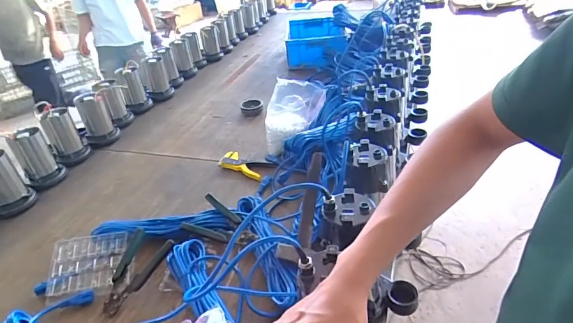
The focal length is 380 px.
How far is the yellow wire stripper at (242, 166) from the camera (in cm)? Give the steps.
Edge pixels: (228, 151), (274, 166)
Physical size: about 14.6 cm
Size in pixels = sqrt((274 - 228)^2 + (166 - 151)^2) = 48 px
Distance = focal length * physical size / size in pixels = 380 * 14.6 / 48 = 115.6 cm
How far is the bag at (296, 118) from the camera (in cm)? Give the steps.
Edge pixels: (302, 80), (276, 155)
Physical size: about 24.4 cm
Size in pixels = sqrt((302 - 276)^2 + (155 - 80)^2) = 79 px
Distance = focal length * physical size / size in pixels = 380 * 24.4 / 79 = 117.4 cm
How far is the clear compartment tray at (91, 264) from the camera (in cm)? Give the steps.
Edge pixels: (45, 295), (128, 233)
Physical size: about 23.1 cm
Size in pixels = sqrt((128 - 45)^2 + (295 - 233)^2) = 104 px
Distance = focal length * physical size / size in pixels = 380 * 23.1 / 104 = 84.4 cm
